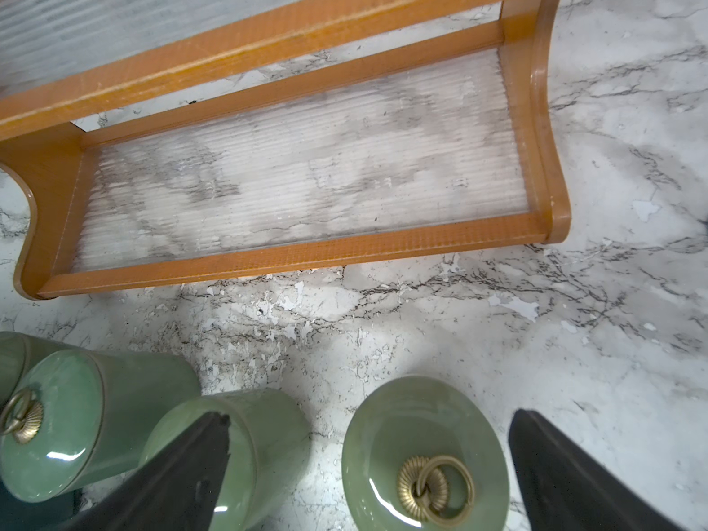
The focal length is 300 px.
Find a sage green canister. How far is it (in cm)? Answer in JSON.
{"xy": [88, 404], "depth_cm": 16.8}
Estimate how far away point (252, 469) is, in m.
0.153
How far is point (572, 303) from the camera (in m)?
0.207
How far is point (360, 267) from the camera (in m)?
0.252
